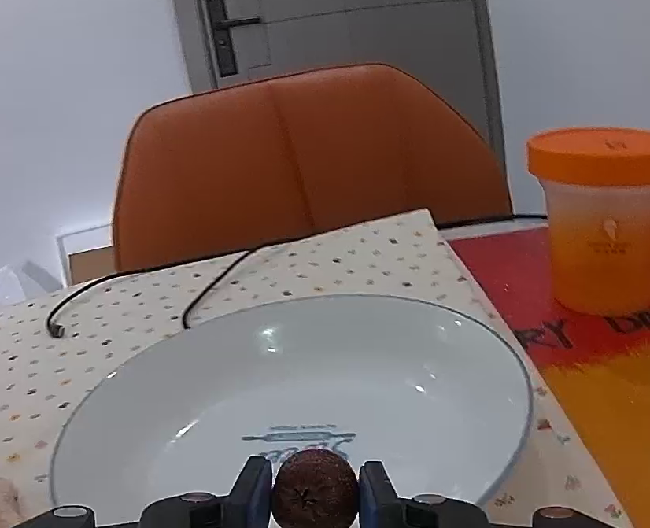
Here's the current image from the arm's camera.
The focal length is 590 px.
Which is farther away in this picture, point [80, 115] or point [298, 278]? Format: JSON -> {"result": "point [80, 115]"}
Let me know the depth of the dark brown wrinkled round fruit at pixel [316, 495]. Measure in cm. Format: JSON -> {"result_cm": 11.7}
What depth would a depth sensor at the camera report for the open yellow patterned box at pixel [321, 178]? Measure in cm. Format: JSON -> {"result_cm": null}
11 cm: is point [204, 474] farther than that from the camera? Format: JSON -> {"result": true}
